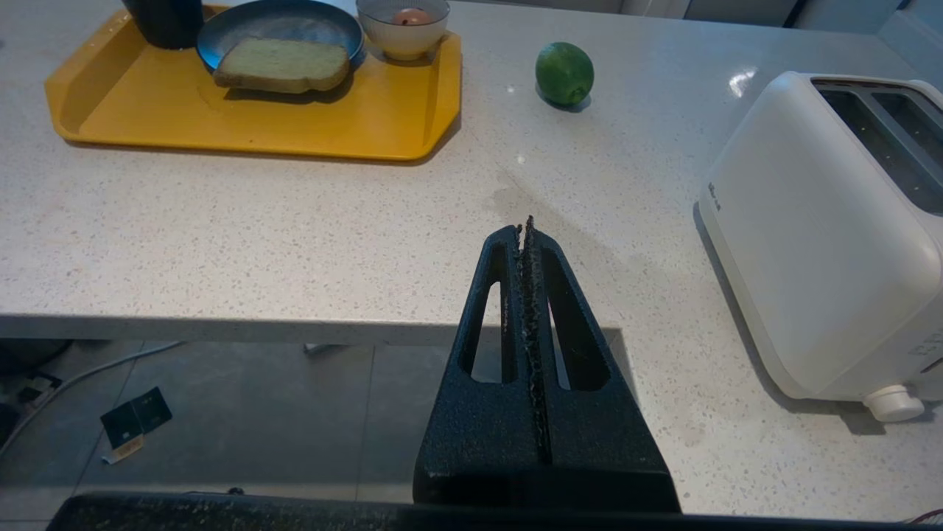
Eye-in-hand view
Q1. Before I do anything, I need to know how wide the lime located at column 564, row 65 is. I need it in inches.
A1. approx. 2.7 in

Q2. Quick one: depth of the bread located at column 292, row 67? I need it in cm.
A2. approx. 52.8 cm

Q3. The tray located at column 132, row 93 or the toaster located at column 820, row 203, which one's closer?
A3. the toaster

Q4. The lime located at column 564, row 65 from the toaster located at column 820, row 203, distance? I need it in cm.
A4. approx. 33.1 cm

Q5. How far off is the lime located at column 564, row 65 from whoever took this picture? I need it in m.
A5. approx. 0.553 m

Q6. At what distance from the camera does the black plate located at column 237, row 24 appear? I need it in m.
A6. approx. 0.608 m

